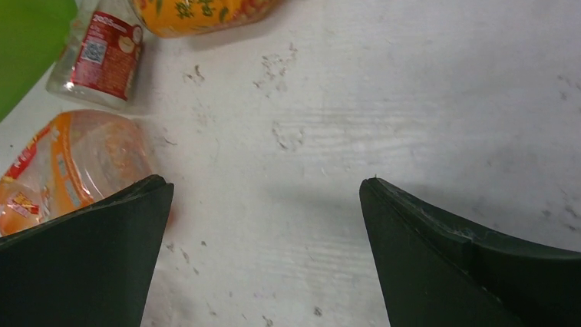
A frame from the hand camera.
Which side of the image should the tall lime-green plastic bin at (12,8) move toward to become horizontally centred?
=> right
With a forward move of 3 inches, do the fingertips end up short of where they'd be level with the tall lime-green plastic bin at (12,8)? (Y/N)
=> Y
